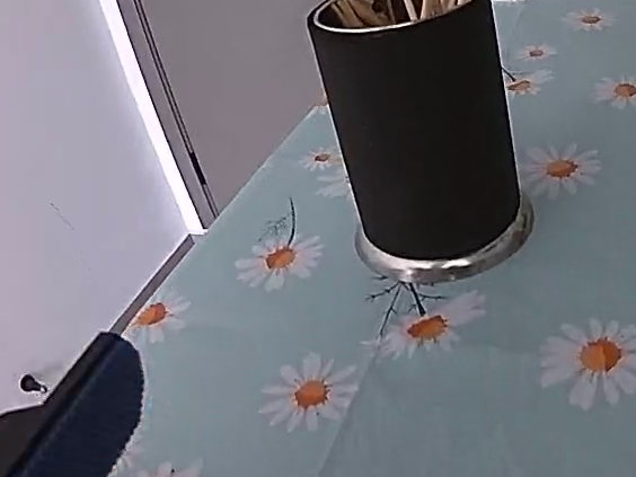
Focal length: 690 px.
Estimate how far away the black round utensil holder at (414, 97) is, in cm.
40.4
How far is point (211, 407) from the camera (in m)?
0.358
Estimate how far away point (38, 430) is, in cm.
7.7
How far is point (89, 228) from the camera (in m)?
1.652
